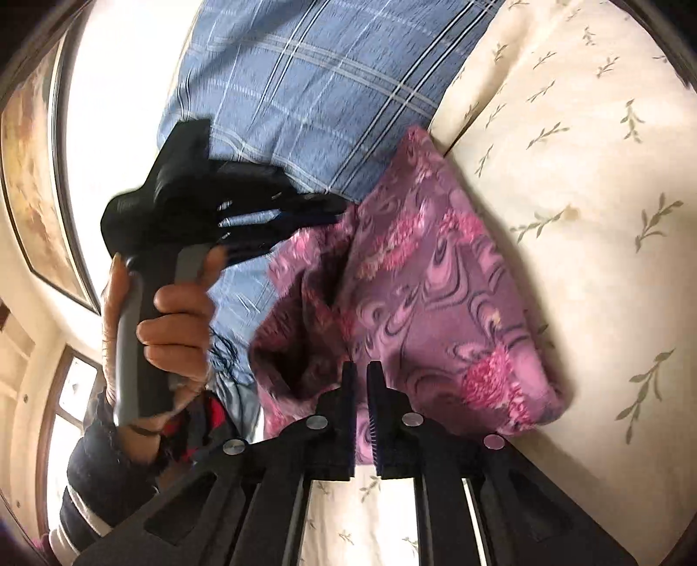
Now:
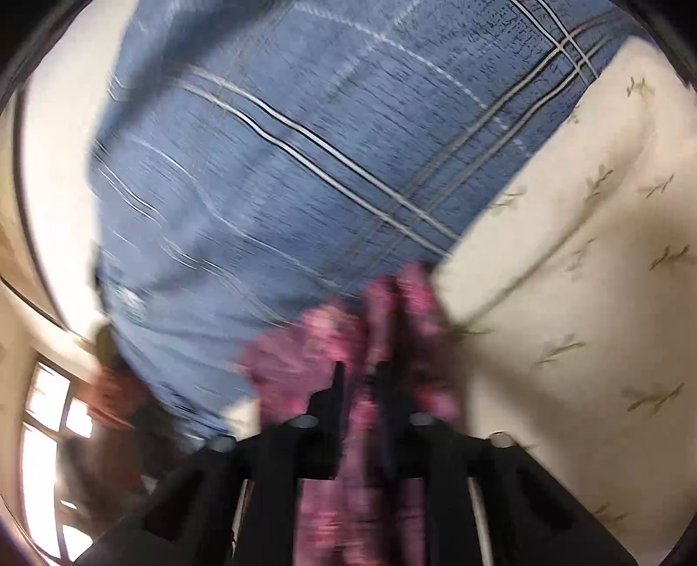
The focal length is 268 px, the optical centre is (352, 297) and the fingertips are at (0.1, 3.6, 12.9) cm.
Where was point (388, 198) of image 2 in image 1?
[392, 85]
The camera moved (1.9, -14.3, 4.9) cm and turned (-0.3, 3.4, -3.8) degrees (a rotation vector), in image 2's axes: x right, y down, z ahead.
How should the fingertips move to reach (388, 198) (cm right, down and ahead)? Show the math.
In image 1: (392, 85)
Lens distortion: too large to triangulate
Depth: about 14.5 cm
Right of the camera: about 2.1 cm
Down from the camera: about -5.7 cm
From the fingertips = (right, down, depth) - fingertips = (2.1, -5.7, 14.5) - (0.1, 3.6, 12.9) = (2.0, -9.3, 1.6) cm
Between the fingers? no
